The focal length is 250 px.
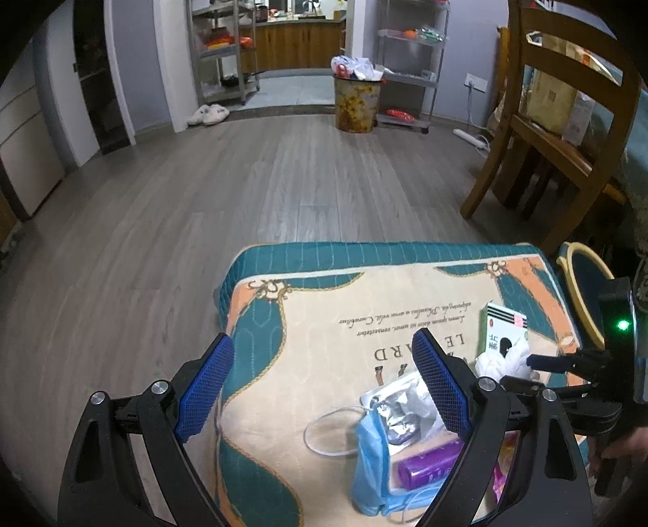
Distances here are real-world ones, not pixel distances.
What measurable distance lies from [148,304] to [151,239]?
0.844 feet

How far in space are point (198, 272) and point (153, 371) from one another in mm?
280

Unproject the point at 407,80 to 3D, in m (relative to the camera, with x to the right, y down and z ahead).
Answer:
(0.428, -0.966, 0.971)

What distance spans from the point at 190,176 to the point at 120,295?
580 millimetres

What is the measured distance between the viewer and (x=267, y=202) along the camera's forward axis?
2.500ft

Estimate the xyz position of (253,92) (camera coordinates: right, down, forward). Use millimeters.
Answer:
(-672, -1640, 1848)

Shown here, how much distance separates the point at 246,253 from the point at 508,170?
3.328 feet

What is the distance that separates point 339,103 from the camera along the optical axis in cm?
104.0

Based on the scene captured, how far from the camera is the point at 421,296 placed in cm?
28.7

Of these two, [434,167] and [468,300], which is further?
[434,167]

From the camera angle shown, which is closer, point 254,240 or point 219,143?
point 254,240

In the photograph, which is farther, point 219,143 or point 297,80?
point 297,80

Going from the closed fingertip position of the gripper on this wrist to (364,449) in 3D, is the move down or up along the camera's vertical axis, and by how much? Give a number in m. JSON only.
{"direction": "down", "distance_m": 0.112}

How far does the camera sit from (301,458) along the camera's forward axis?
0.18m

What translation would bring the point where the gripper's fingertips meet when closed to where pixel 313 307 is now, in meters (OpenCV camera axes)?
(-0.013, 0.010, 0.145)

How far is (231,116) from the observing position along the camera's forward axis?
4.485 ft

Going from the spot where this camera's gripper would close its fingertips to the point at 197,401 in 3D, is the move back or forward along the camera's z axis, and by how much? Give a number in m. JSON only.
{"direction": "back", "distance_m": 0.059}

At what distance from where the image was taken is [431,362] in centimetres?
9.0

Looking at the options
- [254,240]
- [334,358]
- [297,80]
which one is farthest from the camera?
[297,80]

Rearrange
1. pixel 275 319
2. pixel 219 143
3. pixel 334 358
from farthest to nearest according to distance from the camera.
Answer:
pixel 219 143 → pixel 275 319 → pixel 334 358

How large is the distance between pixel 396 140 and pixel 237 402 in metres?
1.28

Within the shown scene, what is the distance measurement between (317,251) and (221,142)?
3.635 ft

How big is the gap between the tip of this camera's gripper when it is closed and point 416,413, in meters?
0.13

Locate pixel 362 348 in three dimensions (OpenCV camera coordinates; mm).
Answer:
(39, 84, 249)

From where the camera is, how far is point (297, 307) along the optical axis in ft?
0.90

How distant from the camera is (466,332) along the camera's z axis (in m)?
0.26

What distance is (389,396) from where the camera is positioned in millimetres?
211
